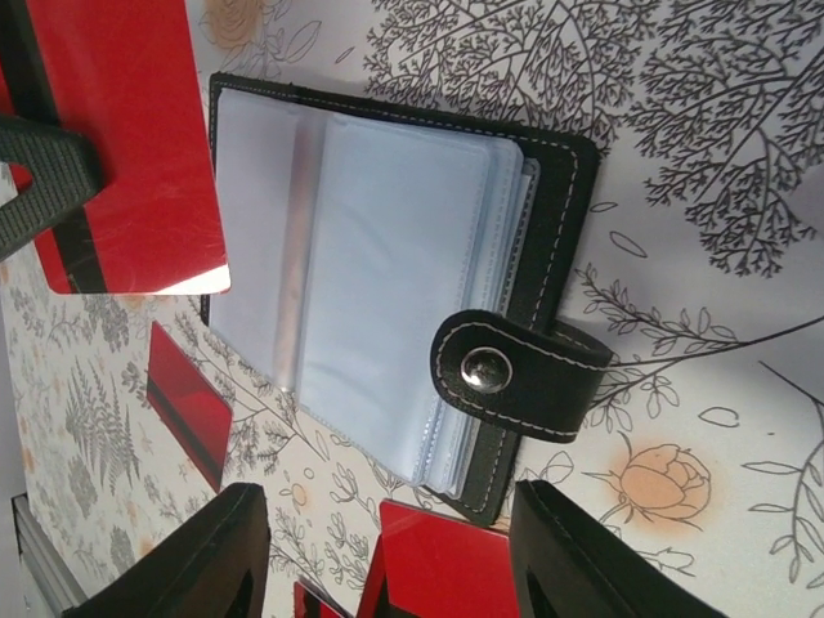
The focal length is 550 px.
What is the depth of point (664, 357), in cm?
11.5
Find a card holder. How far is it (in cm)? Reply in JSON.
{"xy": [486, 180], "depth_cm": 12.7}
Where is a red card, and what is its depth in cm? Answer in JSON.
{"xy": [191, 406], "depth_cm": 27.9}
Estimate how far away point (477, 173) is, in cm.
12.8
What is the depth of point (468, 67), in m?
0.138
